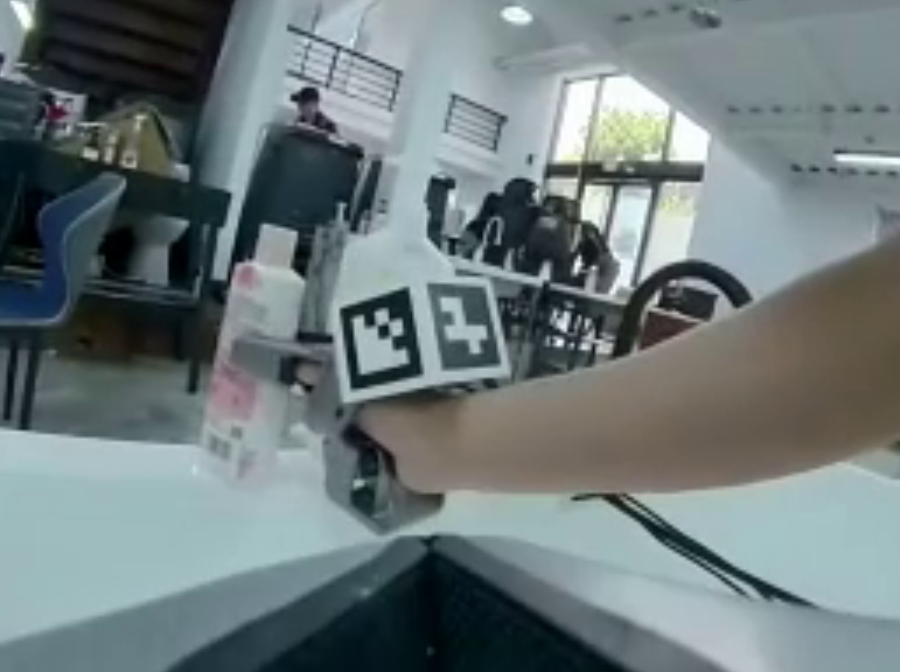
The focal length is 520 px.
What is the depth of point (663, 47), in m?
3.859
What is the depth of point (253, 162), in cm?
294.3
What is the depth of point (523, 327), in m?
4.012
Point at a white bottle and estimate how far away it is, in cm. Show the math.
Pixel: (246, 407)
Opposite edges: (235, 481), (277, 229)
Size in the image = √((277 − 235)² + (481 − 229)²) = 255 px
Physical size ≈ 21.5 cm
Depth = focal length × physical size ÷ size in the image = 520 × 21.5 ÷ 255 = 43.8 cm
